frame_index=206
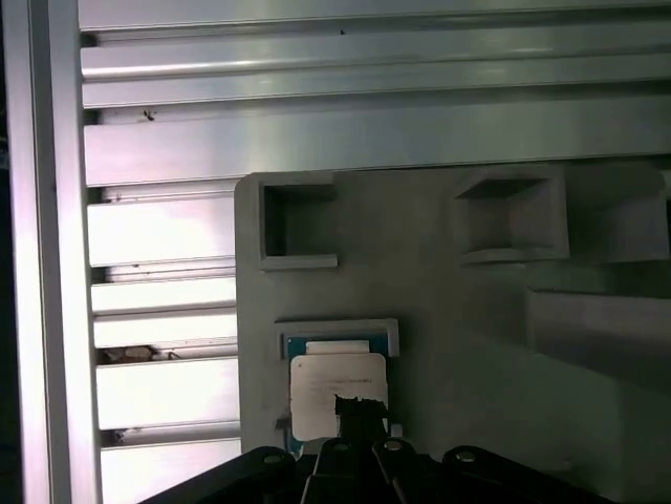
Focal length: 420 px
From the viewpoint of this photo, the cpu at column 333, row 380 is seven inches away.
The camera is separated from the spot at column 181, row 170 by eight inches.
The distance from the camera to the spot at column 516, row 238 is eight inches.
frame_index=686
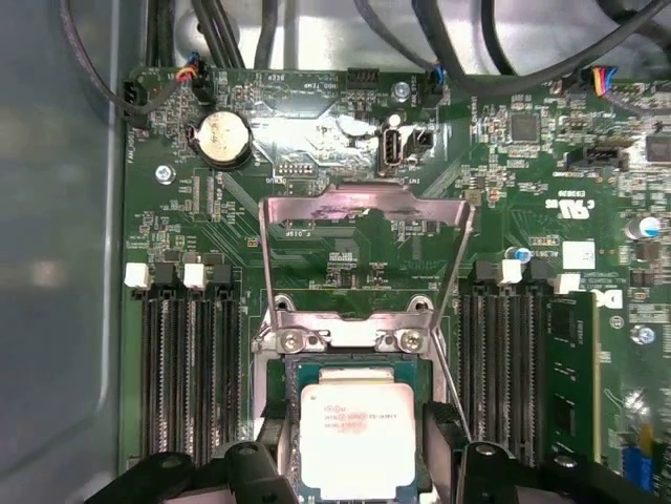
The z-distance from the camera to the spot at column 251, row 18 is seven inches.
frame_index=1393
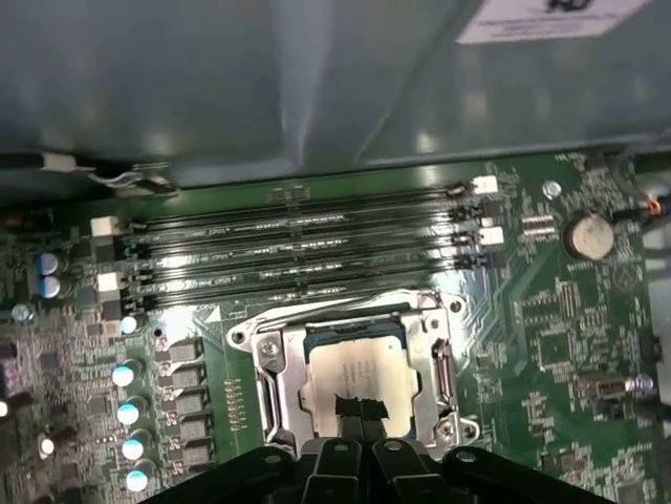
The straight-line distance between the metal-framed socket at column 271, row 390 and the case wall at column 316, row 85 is five inches.
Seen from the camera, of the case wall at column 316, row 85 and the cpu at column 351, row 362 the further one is the cpu.
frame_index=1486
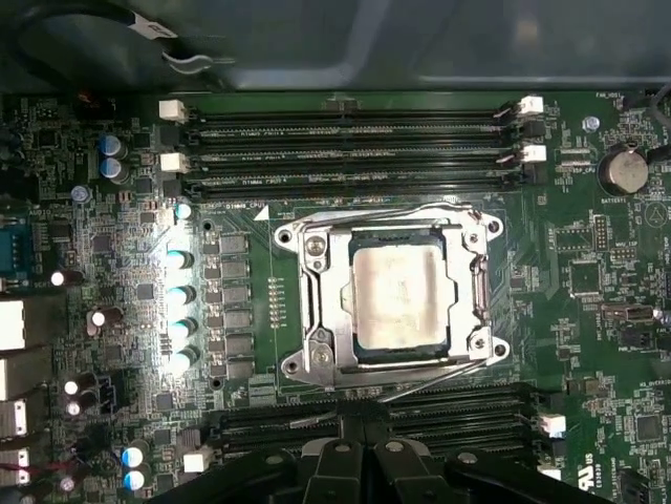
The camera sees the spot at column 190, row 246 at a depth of seven inches.
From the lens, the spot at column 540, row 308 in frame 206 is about eight inches away.
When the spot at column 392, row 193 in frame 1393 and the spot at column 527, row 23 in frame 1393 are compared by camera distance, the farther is the spot at column 392, row 193 in frame 1393.
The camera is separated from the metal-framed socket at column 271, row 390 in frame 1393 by seven inches.
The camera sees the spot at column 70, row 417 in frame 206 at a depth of eight inches.
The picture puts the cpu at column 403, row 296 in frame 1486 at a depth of seven inches.
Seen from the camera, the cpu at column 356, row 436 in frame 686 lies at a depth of six inches.
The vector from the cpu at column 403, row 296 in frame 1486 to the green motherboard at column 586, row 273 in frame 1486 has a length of four inches.
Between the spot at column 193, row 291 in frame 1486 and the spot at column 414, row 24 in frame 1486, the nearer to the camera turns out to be the spot at column 414, row 24 in frame 1486.
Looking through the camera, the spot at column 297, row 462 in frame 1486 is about four inches away.
